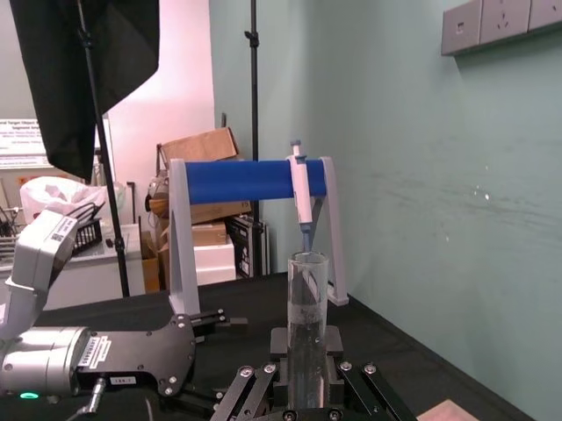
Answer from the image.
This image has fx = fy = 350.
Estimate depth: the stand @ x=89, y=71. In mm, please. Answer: 974mm
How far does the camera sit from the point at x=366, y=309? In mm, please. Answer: 648mm
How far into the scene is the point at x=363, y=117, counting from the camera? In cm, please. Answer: 104.0cm
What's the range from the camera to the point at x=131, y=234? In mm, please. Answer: 1345mm
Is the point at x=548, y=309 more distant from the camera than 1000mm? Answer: nope
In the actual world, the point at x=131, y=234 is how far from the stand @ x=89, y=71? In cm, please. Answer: 61.2cm
